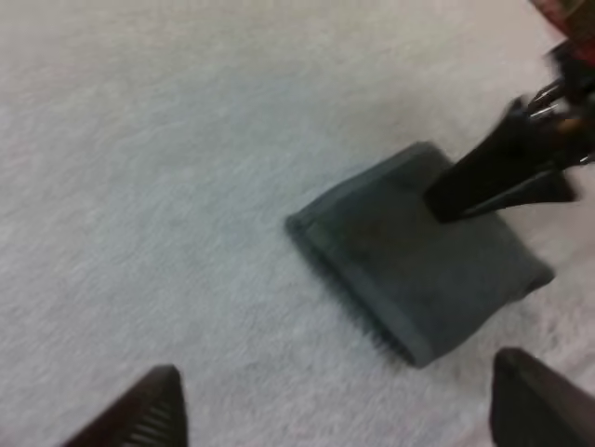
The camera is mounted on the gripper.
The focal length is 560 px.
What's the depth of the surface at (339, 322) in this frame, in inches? 16.3 inches
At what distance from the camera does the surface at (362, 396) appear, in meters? 0.391 meters
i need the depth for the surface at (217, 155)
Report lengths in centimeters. 45.6 centimeters
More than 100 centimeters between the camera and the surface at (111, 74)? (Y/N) N
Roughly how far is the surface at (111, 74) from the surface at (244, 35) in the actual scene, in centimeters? 13.4 centimeters
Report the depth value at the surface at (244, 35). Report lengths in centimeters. 53.3 centimeters
